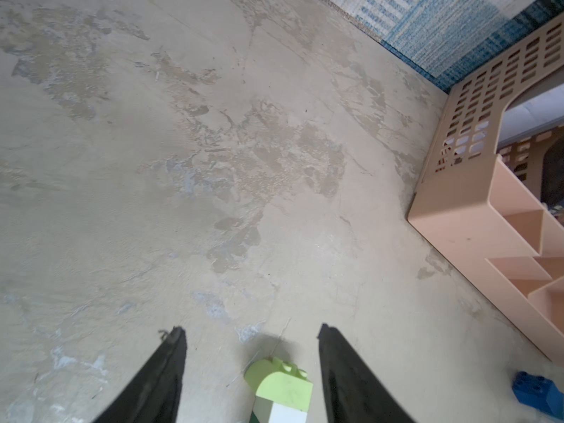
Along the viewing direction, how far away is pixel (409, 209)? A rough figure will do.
The camera's distance to pixel (409, 209) comes out to 35 cm.
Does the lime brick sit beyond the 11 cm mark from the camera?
yes
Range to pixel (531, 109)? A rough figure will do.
By my estimate, pixel (531, 109) is 32 cm from the camera.
